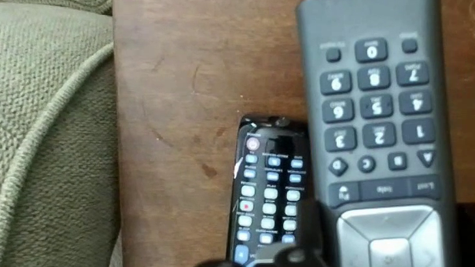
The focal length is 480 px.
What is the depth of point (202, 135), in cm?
32.1
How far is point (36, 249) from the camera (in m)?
0.244
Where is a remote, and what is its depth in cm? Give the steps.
Location: (371, 31)
Opposite edges: (312, 170), (451, 156)
Size in the image = sqrt((451 - 312)**2 + (170 - 156)**2) = 140 px
Physical size ~ 4.7 cm
Depth = focal length * physical size / size in the image = 480 * 4.7 / 140 = 16.1 cm
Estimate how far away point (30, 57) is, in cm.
28.9
